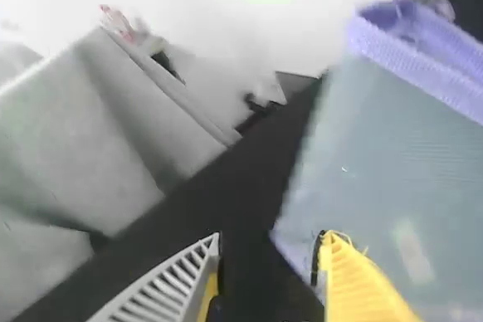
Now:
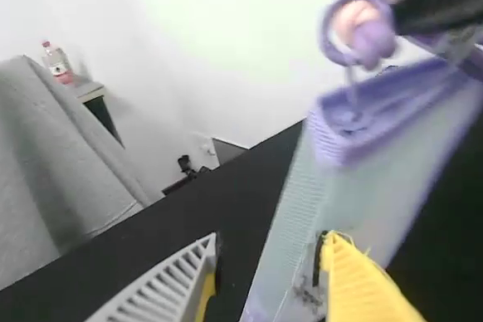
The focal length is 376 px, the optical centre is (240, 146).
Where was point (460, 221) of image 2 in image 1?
out of view
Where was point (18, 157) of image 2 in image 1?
[115, 116]
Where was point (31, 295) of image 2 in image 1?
[153, 224]
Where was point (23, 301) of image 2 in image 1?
[148, 229]
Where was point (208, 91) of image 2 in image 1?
[265, 24]
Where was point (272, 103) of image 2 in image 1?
[332, 24]
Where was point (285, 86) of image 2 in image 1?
[345, 4]
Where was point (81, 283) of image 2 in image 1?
[191, 210]
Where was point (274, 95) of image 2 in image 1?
[333, 15]
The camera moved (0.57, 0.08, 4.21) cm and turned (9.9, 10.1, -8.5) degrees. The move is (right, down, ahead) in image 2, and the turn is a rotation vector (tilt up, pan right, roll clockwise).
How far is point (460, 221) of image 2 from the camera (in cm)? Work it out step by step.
Same point in image 1: out of view, so can't triangulate
Depth: about 34.1 cm
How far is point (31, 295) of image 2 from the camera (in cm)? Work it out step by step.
Same point in image 1: (153, 224)
Lens distortion: small
With the camera's turn undone = (153, 224) rotated by (-9.9, -10.1, 8.5) degrees = (55, 281)
Disparity in x = 55 - 31 = 24 px
Pixels from centre = 55 - 240 = -185 px
Depth = (focal length * move right - pixels from centre * move ahead) / disparity = (376 * 0.57 - (-185) * 4.21) / 24 = (214.32 - (-778.85)) / 24 = 993.17 / 24 = 41.4 cm
